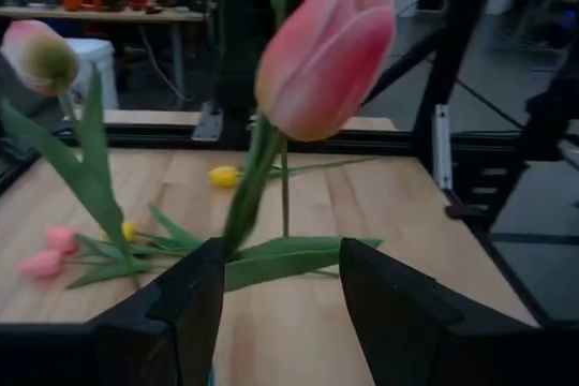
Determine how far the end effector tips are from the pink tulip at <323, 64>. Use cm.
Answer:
~5.7 cm
